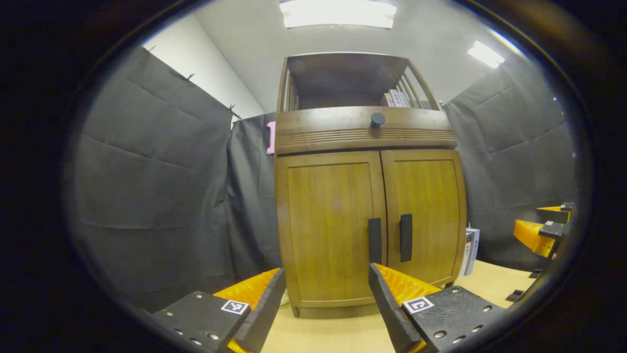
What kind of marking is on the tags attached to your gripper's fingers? The tags carry black-and-white square marker patterns.
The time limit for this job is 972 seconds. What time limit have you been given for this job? 972 seconds
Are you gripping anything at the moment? No, your gripper's jaws are open with nothing held between them.
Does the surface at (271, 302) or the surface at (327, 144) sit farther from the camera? surface at (327, 144)
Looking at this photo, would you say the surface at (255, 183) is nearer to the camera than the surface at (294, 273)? No.
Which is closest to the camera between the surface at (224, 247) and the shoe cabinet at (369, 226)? shoe cabinet at (369, 226)
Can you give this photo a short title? Wooden cabinet before an open gripper
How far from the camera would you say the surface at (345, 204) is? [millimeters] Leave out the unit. 376
